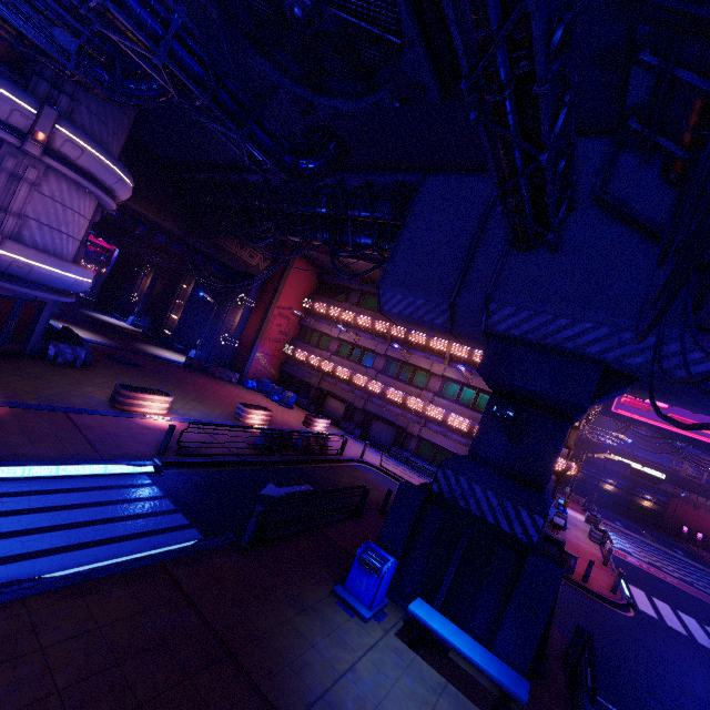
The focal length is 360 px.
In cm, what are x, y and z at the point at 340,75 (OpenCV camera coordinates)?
(-40, -740, 941)

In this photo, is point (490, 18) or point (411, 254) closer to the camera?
point (490, 18)

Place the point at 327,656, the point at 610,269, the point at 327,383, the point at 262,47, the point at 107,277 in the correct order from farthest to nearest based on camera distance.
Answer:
the point at 107,277
the point at 327,383
the point at 262,47
the point at 610,269
the point at 327,656

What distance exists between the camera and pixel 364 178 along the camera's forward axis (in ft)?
47.1

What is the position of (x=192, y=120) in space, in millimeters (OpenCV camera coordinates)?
(-7354, -10616, 16062)

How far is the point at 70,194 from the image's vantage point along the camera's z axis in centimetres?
1406

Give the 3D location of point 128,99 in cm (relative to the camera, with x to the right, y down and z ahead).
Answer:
(-736, -830, 1152)

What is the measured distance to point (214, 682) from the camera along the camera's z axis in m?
5.26

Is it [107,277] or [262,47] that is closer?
[262,47]

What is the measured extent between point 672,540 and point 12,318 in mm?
69083

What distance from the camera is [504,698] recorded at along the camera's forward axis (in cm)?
656

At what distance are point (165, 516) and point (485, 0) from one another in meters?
11.4

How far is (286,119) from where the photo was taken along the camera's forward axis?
13.2 m

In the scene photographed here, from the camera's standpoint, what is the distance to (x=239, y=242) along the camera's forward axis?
94.2 ft

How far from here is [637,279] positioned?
7.64 metres

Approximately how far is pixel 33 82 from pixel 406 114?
41.4ft

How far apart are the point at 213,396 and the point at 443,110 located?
1956 cm

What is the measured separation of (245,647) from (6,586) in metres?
3.81

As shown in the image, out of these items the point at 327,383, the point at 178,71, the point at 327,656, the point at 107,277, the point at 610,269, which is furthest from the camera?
the point at 107,277

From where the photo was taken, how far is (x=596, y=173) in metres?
8.57

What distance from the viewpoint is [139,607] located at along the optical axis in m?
5.97

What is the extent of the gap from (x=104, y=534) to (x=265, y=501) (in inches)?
199
